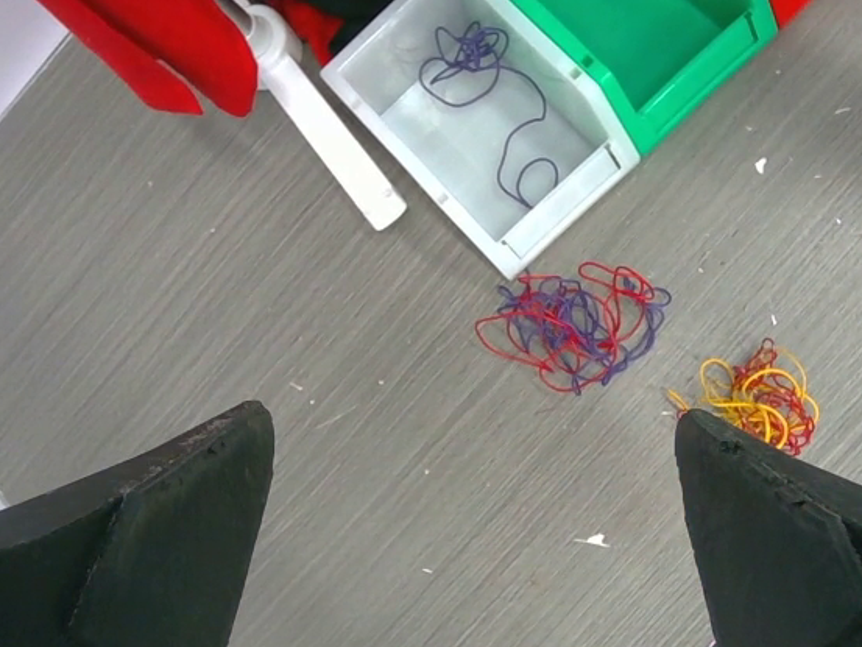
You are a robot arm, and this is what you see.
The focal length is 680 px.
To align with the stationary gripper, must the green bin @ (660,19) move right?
No.
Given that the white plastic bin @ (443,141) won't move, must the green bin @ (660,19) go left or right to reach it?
Left.
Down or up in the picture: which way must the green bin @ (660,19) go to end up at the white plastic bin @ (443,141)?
Down.
